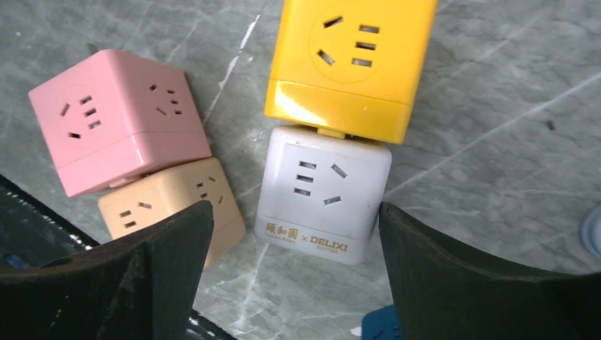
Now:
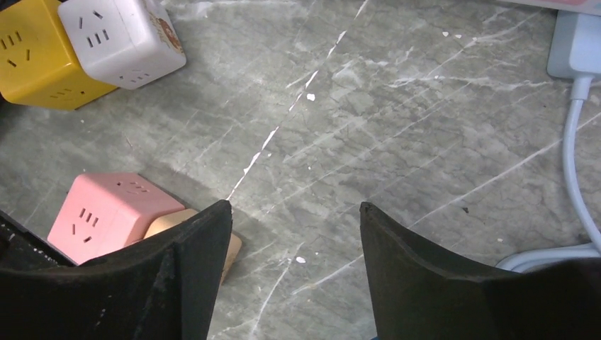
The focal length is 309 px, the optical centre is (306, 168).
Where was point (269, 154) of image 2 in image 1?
[250, 57]
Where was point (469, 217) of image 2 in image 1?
[555, 137]
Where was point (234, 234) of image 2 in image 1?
[216, 170]
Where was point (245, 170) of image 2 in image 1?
[221, 84]
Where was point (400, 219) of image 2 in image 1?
[441, 143]
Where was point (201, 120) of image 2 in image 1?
[156, 16]
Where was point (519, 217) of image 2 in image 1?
out of view
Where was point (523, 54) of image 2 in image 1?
out of view
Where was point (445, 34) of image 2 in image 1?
out of view
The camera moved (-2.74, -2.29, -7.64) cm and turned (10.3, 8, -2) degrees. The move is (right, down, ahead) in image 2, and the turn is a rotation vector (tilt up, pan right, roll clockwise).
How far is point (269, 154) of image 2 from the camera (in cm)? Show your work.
Match in image 1: (250, 57)
Lens distortion: small
With the camera's turn undone = (250, 57) rotated by (-10.3, -8, 2) degrees = (211, 111)
Shift in x = 211 − 269 = -58 px
Pixels from centre = 211 − 306 = -95 px
Depth = (focal length × move right − pixels from centre × move ahead) / shift = (309 × (-2.74) − (-95) × (-7.64)) / (-58) = (-846.66 − 725.8) / (-58) = -1572.46 / (-58) = 27.1 cm
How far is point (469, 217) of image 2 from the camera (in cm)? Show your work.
Match in image 1: (555, 137)
Lens distortion: small
With the camera's turn undone = (555, 137) rotated by (-10.3, -8, 2) degrees = (491, 200)
Shift in x = 491 − 469 = 22 px
Pixels from centre = 491 − 306 = 185 px
Depth = (focal length × move right − pixels from centre × move ahead) / shift = (309 × (-2.74) − 185 × (-7.64)) / 22 = (-846.66 − (-1413.4)) / 22 = 566.74 / 22 = 25.8 cm
